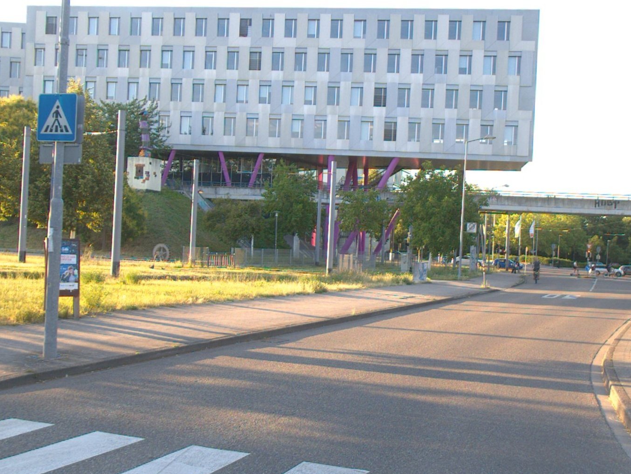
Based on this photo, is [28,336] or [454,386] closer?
[454,386]

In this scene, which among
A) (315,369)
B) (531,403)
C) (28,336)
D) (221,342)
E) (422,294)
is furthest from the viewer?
(422,294)

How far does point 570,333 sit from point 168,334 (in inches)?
330

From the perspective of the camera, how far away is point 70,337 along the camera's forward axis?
11.2 m

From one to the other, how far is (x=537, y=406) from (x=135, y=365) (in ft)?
16.6

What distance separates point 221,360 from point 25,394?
330 cm

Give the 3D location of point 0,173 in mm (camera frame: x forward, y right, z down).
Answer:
(47095, -19583, -3737)

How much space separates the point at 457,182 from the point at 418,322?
39242 millimetres

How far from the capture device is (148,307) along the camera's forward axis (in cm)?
1602

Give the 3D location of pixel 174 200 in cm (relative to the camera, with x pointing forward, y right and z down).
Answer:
(7426, -1388, -342)

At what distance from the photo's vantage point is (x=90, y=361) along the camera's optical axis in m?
9.55

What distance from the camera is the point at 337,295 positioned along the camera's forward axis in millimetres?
23933

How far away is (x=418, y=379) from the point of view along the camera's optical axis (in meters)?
9.42

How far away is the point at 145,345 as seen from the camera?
35.6ft

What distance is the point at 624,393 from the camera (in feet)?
27.6

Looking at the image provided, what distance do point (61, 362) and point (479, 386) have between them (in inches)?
197

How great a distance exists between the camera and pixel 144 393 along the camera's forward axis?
792 cm

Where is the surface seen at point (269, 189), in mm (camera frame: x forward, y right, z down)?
(69923, -4224, -4138)

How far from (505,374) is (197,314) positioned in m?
7.35

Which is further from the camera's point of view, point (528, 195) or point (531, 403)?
point (528, 195)

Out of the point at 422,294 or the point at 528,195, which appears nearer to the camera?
the point at 422,294

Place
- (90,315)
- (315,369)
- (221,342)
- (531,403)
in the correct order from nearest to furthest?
(531,403)
(315,369)
(221,342)
(90,315)

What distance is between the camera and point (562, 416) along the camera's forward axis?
7174 mm
